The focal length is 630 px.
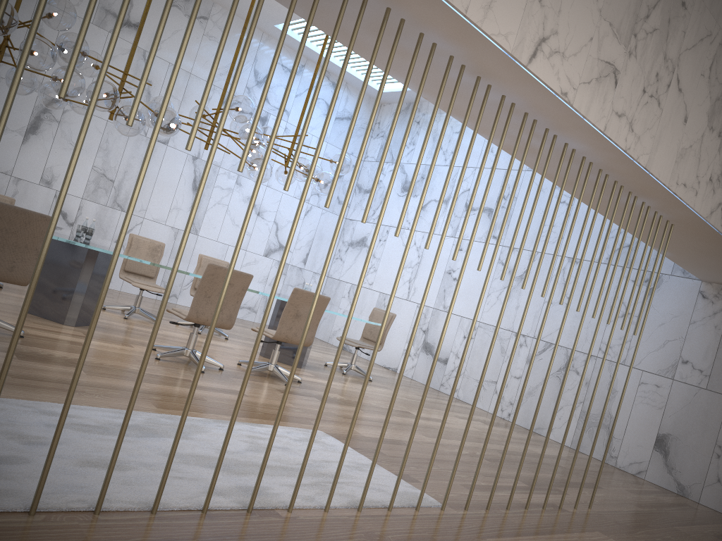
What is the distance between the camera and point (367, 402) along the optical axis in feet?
22.6

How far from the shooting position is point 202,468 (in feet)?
10.7

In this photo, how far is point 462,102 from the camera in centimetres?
403

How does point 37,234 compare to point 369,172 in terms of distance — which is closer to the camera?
point 37,234

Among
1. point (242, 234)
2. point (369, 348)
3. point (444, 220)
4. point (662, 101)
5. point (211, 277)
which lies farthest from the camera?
point (444, 220)

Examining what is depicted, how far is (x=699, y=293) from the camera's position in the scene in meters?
7.56

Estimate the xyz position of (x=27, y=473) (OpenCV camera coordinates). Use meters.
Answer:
(-1.37, 0.83, 2.57)

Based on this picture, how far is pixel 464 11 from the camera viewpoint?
2.87m

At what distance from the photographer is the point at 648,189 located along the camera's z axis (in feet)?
15.3

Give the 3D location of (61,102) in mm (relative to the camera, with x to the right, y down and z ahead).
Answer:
(-2977, -1672, 6218)

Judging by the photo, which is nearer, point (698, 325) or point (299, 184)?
point (698, 325)

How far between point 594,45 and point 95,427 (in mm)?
3491

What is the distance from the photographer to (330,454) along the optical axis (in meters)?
4.28

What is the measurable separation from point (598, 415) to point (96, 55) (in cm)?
730

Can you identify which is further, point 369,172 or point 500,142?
point 369,172

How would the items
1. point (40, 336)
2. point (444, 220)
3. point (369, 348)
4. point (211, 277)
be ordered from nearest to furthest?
point (40, 336), point (211, 277), point (369, 348), point (444, 220)

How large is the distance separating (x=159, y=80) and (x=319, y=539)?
8.82 m

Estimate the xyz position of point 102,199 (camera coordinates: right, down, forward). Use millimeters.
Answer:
(-4018, -1113, 9722)

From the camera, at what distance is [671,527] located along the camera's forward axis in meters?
5.35

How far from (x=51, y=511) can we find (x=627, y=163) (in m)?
3.85

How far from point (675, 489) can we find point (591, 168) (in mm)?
4646

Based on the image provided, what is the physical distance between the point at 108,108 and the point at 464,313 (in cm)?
630

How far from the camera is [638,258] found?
821 centimetres
